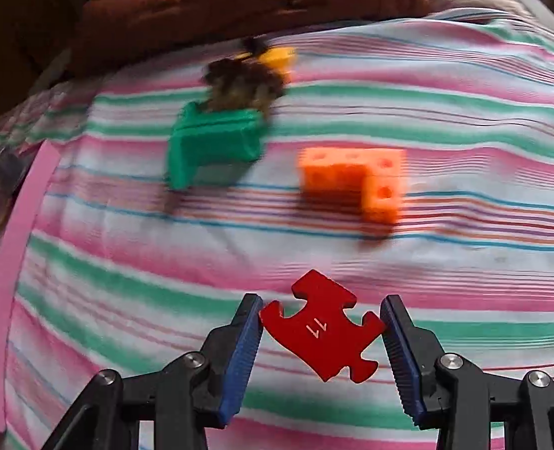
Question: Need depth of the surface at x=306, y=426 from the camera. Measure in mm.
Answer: 126

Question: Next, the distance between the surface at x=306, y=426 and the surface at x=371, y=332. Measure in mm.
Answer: 66

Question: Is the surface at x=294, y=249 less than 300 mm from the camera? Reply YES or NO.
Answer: YES

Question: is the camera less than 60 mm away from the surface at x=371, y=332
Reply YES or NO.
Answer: NO

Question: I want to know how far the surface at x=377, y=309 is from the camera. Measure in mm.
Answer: 147

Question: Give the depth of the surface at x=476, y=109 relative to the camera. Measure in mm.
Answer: 191

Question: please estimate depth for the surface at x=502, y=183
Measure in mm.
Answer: 159

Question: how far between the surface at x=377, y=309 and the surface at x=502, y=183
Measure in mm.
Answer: 118

